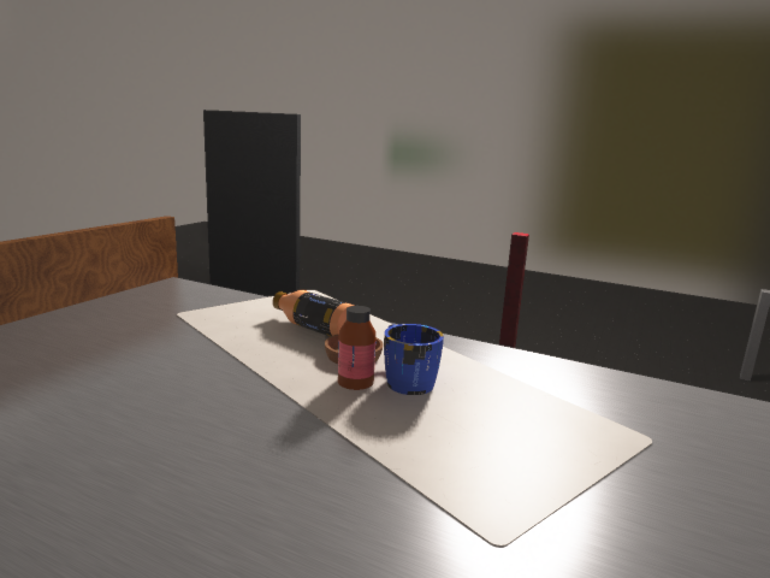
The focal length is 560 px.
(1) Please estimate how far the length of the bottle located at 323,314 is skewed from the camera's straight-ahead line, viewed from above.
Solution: 53°
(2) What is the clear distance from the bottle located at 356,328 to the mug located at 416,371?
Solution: 0.01 m
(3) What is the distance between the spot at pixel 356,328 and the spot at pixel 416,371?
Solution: 0.09 m
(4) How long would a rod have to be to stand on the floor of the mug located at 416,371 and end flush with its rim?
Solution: 0.07 m
